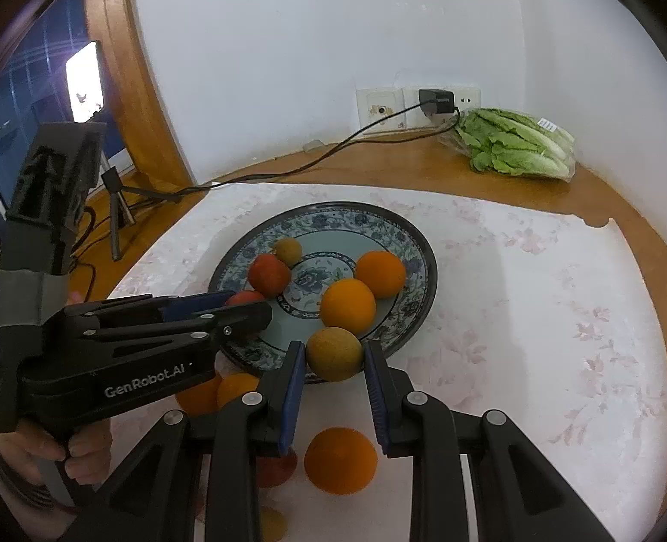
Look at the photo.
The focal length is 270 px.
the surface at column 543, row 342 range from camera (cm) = 13.4
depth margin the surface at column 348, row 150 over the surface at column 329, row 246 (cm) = 18.2
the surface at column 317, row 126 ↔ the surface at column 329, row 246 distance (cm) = 31.0
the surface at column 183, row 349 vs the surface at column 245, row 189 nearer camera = surface at column 183, row 349
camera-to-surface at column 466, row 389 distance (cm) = 13.1
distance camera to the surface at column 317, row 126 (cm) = 42.6
